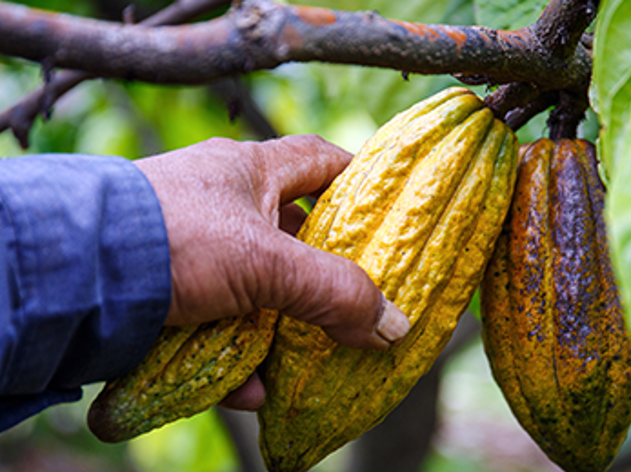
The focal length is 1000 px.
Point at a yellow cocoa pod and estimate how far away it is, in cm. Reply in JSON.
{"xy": [411, 262], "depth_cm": 40.2}
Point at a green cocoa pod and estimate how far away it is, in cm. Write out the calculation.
Pixel: (182, 374)
Edges: (90, 429), (275, 320)
Apparent size = √((275 − 90)² + (429 − 320)²) = 215 px
Physical size ≈ 8.6 cm
Depth = focal length × physical size ÷ apparent size = 1000 × 8.6 ÷ 215 = 40.0 cm
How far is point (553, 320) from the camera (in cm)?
40.9
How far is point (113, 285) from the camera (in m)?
0.380
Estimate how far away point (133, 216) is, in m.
0.381
